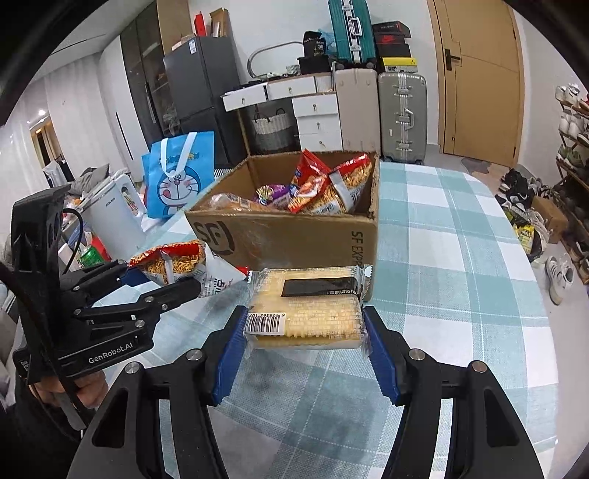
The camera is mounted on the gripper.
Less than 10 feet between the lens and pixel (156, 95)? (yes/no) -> yes
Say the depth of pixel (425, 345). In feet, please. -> about 0.6 feet
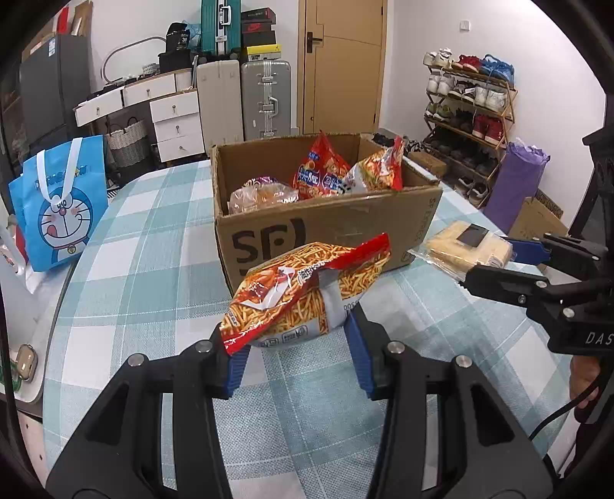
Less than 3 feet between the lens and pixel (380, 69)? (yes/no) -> no
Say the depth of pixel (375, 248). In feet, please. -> about 0.3 feet
